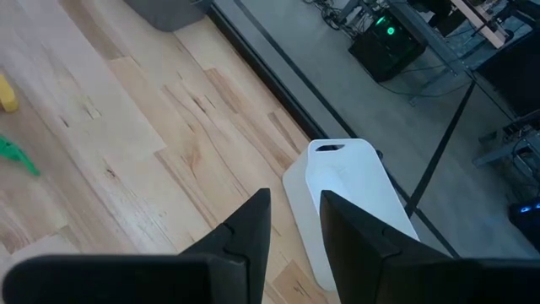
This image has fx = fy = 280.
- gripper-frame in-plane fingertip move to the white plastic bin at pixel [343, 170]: right 11.3 centimetres and down 13.6 centimetres
